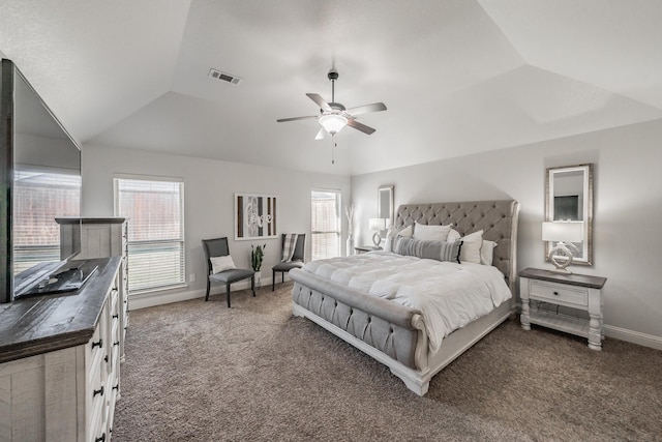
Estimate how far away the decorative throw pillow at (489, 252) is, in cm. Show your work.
Opposite edges: (490, 240), (484, 264)
Physical size ~ 35.3 cm
Size in pixels = sqrt((490 - 484)**2 + (264 - 240)**2) = 25 px
Focal length ~ 260 px
Distance = focal length * physical size / size in pixels = 260 * 35.3 / 25 = 367.1 cm
